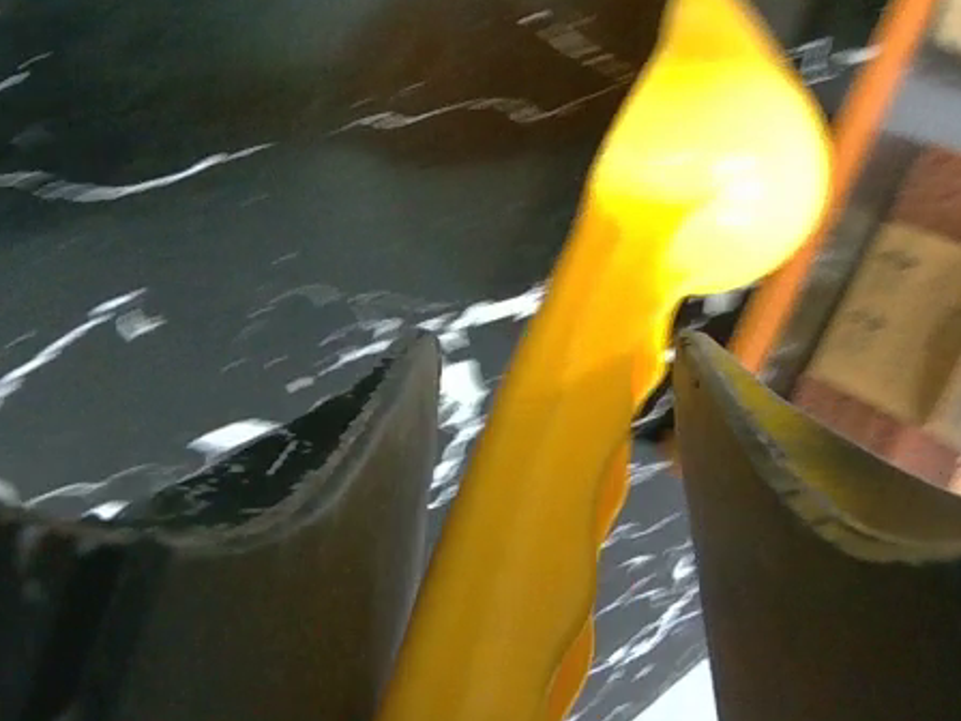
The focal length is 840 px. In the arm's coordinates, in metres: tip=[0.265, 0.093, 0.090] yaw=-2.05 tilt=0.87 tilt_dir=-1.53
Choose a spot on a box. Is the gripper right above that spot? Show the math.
Box: at (932, 325)
Spot straight below the gripper: (332, 223)
Offset right in the picture ≈ 0.227 m
Offset up in the picture ≈ -0.107 m
Picture right, in the arm's axes = (cos(yaw), sin(yaw)) = (cos(-2.05), sin(-2.05)) = (-0.461, -0.887)
Picture up, in the arm's axes = (-sin(yaw), cos(yaw)) = (0.887, -0.461)
Move = offset right × picture right + offset up × picture up = 0.227 × (-0.461, -0.887) + (-0.107) × (0.887, -0.461) = (-0.200, -0.152) m
Target = tip + move = (0.265, 0.093) + (-0.200, -0.152) = (0.065, -0.059) m
Length of the move = √((-0.200)² + (-0.152)²) = 0.251 m
Lined up (within 0.02 m)? 0.251 ≥ 0.02, so no
